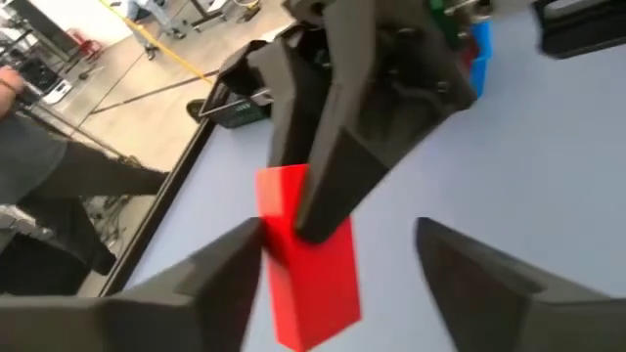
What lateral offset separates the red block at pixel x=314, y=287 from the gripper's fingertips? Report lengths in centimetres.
1.0 centimetres left.
